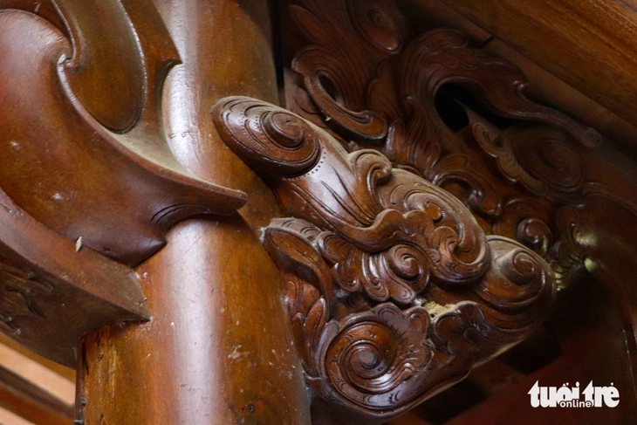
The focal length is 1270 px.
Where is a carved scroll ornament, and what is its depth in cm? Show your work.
Location: (380, 267)
Edges: (218, 105), (480, 361)
Span in the image = sqrt((480 - 218)**2 + (361 - 105)**2) = 366 px
Physical span ~ 42.0 cm
Depth = focal length * physical span / span in the image = 1270 * 42.0 / 366 = 145.7 cm
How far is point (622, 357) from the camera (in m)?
1.696
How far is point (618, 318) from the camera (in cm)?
171.0
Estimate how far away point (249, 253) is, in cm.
140.1
